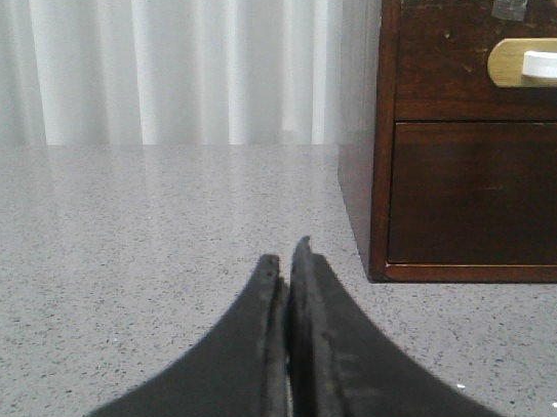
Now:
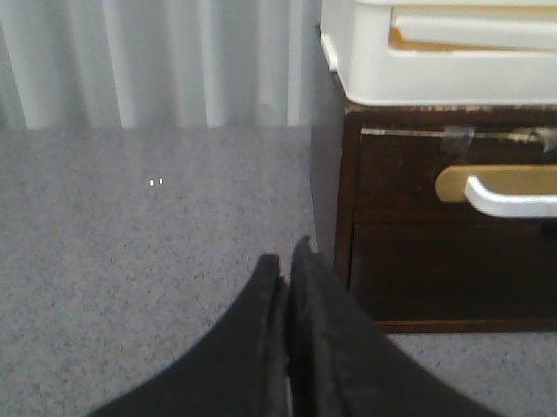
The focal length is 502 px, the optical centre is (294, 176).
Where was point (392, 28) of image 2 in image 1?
out of view
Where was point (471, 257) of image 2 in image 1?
[535, 167]
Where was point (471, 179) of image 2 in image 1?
[529, 52]
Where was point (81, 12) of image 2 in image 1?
[112, 29]
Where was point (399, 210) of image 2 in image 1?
[447, 100]
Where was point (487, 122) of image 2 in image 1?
out of view
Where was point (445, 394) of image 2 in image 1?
on the gripper
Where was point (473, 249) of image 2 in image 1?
[537, 155]
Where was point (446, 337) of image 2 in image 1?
[511, 285]
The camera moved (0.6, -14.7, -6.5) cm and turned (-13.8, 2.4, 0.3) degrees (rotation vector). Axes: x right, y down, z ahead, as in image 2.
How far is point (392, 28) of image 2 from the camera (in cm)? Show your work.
Same point in image 1: out of view, so can't triangulate
Depth ~ 30.9 cm
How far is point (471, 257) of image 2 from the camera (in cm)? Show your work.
Same point in image 1: (535, 167)
Lens distortion: small
Without the rotation = (535, 167) rotated by (13.8, -2.4, -0.3) degrees = (517, 43)
Disparity in y = 43 - 257 = -214 px
Pixels from centre = 43 - 176 = -133 px
Depth = (focal length * move down - pixels from centre * move ahead) / disparity = (502 * (-14.7) - (-133) * (-6.5)) / (-214) = (-7379.4 - 864.5) / (-214) = -8243.9 / (-214) = 38.5 cm
